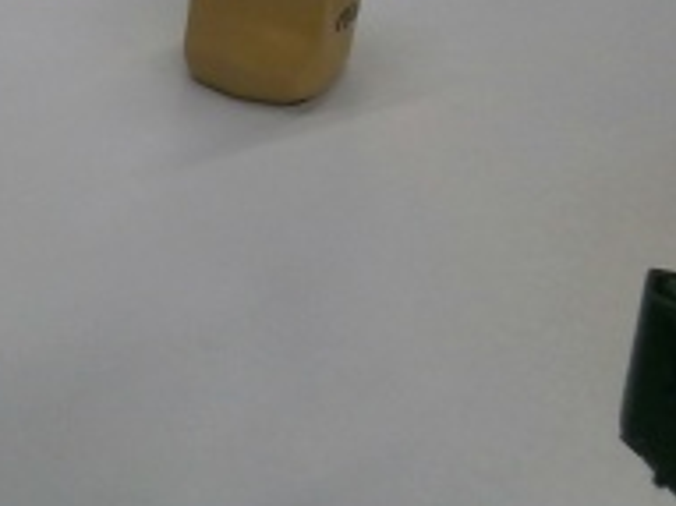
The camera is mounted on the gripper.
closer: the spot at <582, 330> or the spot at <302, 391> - The spot at <302, 391>
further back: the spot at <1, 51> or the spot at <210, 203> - The spot at <1, 51>
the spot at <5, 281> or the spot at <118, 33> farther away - The spot at <118, 33>
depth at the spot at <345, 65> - 33.2 centimeters
